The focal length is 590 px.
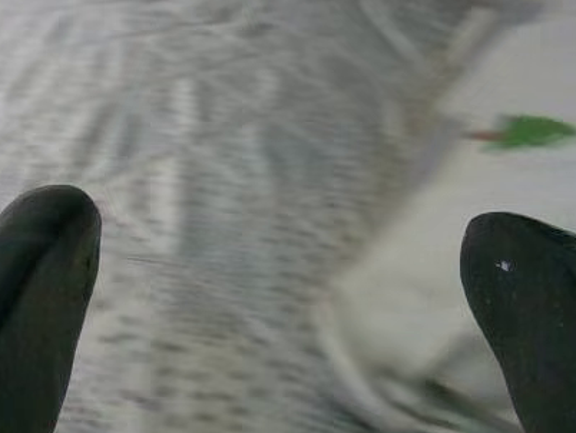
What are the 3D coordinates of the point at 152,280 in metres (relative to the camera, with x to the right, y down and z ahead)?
(-0.082, 0.038, 0.350)

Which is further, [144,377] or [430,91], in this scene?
[430,91]

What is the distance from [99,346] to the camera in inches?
12.08

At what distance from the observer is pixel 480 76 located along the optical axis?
0.416 metres

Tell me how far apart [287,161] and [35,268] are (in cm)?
41.2

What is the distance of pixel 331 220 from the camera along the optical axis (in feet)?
1.414

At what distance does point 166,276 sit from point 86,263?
0.871 feet

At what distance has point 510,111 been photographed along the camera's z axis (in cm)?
34.8

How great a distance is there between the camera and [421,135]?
1.840ft

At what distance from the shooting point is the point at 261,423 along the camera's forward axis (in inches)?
11.55

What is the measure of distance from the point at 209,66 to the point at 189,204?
8.93 inches

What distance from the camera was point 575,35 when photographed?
0.404 meters

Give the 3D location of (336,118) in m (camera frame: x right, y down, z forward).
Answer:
(0.045, -0.093, 0.554)

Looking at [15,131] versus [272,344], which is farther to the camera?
[15,131]

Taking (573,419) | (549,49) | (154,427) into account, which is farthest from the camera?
(549,49)

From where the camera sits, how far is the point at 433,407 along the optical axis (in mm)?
288

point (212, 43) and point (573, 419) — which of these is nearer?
point (573, 419)

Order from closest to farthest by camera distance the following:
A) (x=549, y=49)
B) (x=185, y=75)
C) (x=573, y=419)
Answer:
1. (x=573, y=419)
2. (x=549, y=49)
3. (x=185, y=75)

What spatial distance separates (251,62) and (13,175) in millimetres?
297

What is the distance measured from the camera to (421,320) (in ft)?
0.913

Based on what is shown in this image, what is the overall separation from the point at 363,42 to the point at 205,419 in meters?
0.547

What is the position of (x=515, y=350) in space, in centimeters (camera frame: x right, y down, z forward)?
(3.3, 2.0, 8.9)

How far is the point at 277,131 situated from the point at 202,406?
0.280 m
